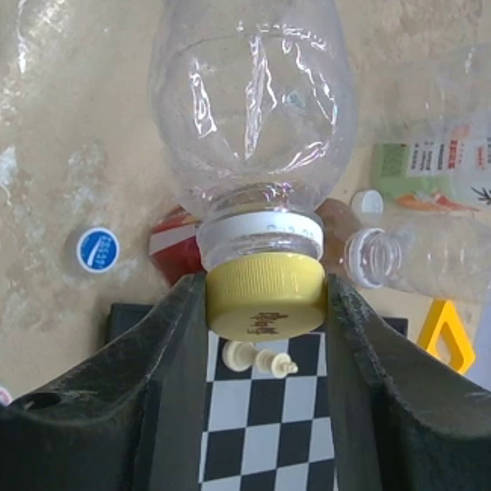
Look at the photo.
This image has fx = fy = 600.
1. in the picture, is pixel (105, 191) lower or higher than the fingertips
higher
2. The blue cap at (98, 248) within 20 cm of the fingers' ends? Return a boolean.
false
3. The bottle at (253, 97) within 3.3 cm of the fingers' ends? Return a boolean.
false
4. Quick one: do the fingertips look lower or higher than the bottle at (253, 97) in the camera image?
lower
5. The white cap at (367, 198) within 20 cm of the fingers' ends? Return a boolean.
false
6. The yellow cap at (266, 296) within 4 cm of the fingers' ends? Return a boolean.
true
